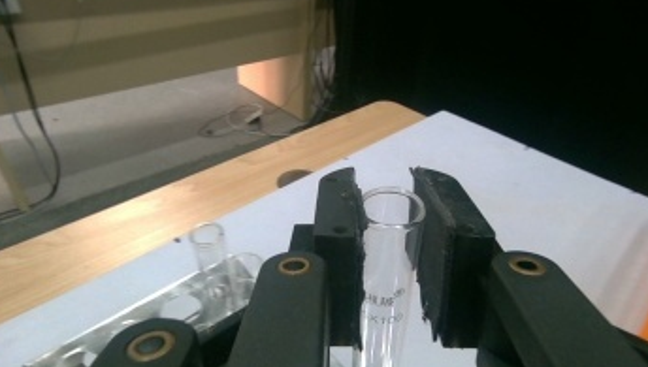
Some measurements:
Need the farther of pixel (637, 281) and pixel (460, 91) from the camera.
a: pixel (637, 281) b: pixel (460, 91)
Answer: b
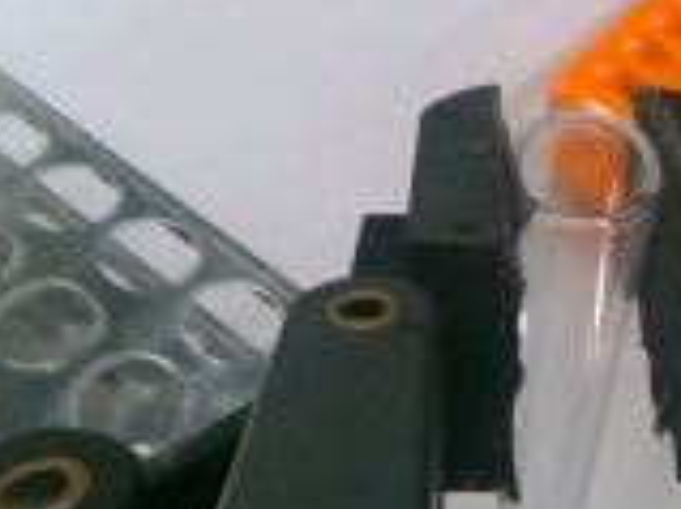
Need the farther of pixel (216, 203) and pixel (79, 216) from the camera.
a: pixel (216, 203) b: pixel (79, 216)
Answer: a
